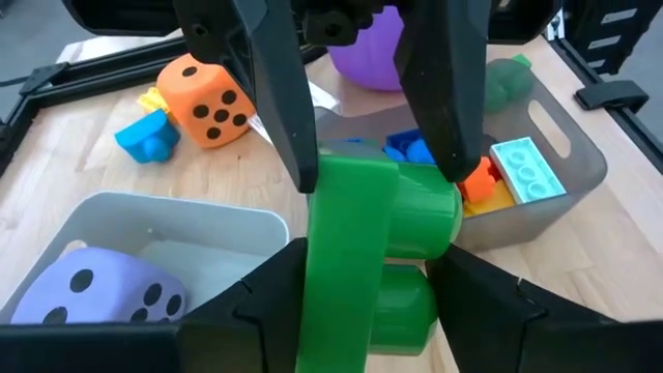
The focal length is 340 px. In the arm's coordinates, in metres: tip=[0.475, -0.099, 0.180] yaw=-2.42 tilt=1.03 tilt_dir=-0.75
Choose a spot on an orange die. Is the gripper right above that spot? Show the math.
Orange die: at (212, 109)
Where the gripper would land: (365, 248)
Gap right in the picture ≈ -0.159 m
Gap up in the picture ≈ 0.236 m
Picture right, in the arm's axes = (cos(yaw), sin(yaw)) = (cos(-2.42), sin(-2.42)) = (-0.751, -0.661)
Picture up, in the arm's axes = (-sin(yaw), cos(yaw)) = (0.661, -0.751)
Move = gap right * picture right + gap up * picture up = -0.159 * (-0.751, -0.661) + 0.236 * (0.661, -0.751) = (0.275, -0.072) m
New position = tip + move = (0.475, -0.099) + (0.275, -0.072) = (0.750, -0.171) m
Length of the move = sqrt(0.275^2 + (-0.072)^2) = 0.284 m
Lined up (within 0.02 m)? 0.284 >= 0.02, so no
